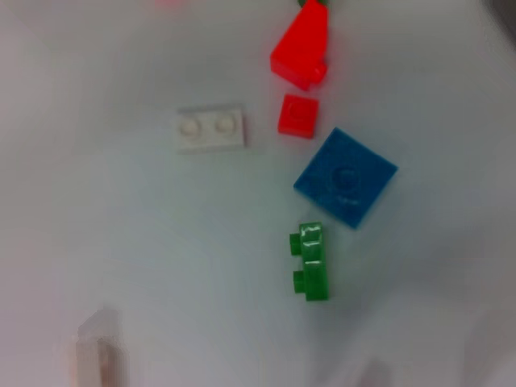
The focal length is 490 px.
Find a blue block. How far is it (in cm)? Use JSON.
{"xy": [344, 177], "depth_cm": 20.7}
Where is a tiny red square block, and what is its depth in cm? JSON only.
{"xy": [298, 117], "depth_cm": 21.4}
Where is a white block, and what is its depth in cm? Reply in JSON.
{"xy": [208, 128], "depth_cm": 21.7}
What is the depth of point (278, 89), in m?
0.224
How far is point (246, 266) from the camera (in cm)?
21.2
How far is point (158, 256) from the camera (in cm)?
21.5
